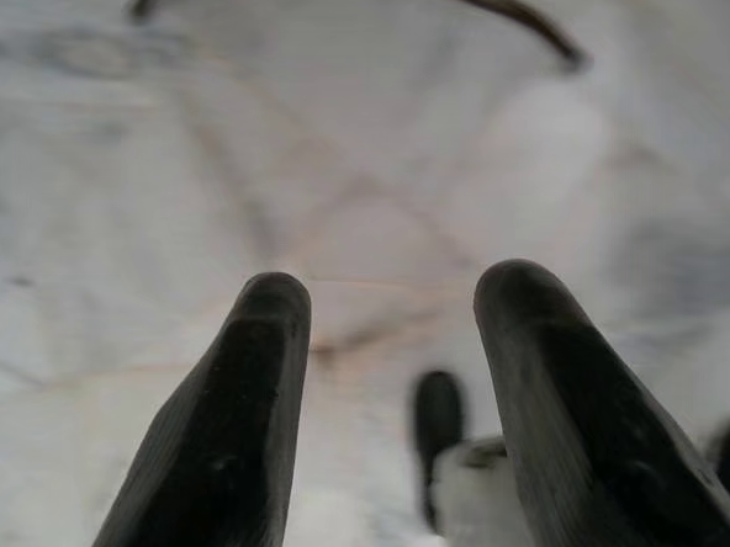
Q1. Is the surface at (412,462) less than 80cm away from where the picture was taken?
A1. Yes.

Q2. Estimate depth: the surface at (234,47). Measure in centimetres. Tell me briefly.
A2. 76.7cm, roughly.

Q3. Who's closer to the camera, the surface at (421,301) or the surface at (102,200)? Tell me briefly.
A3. Going with the surface at (421,301).

